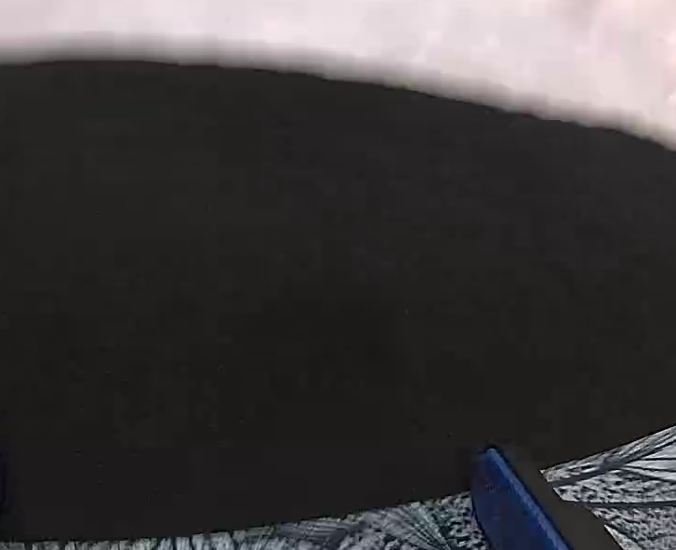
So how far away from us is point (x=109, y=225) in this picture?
Point (x=109, y=225) is at a depth of 13.4 cm.
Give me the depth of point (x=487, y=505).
From the lens, point (x=487, y=505) is about 10.5 cm away.
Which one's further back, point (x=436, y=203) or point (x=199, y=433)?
Of point (x=436, y=203) and point (x=199, y=433), the more remote from the camera is point (x=436, y=203).
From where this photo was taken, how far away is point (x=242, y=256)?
The camera is separated from point (x=242, y=256) by 13.7 cm.
